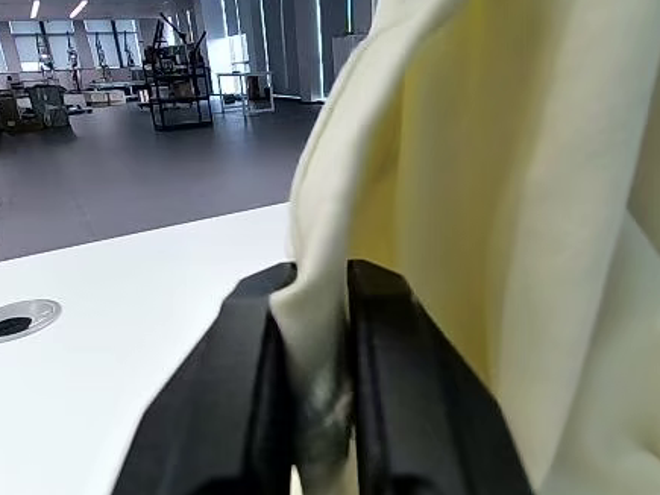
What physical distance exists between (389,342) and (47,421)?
0.28 m

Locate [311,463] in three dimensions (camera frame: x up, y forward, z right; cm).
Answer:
(-3.3, 6.8, -0.3)

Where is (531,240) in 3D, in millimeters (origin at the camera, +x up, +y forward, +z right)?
(1, 83, 37)

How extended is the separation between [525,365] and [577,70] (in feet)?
0.18

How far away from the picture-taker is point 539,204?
82 millimetres

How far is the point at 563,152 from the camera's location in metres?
0.08

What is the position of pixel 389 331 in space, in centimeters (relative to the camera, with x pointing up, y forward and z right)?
(-1.2, 6.2, 0.8)

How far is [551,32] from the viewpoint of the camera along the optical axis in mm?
80

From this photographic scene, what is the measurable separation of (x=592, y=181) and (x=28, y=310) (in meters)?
0.46

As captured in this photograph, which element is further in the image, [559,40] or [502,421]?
[559,40]

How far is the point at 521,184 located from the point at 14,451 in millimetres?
288

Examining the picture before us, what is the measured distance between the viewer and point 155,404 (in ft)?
0.20

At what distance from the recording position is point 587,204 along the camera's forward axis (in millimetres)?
78

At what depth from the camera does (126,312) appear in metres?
0.40

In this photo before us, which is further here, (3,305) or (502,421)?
(3,305)

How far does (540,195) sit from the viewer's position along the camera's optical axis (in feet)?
0.27

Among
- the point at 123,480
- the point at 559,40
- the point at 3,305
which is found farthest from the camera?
the point at 3,305

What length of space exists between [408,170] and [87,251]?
21.18 inches

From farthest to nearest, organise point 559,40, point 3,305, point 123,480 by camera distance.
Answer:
point 3,305 > point 559,40 > point 123,480

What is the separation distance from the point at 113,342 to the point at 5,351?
7.5 centimetres

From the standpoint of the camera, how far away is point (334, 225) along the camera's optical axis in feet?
0.23

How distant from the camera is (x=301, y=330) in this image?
6.7 centimetres
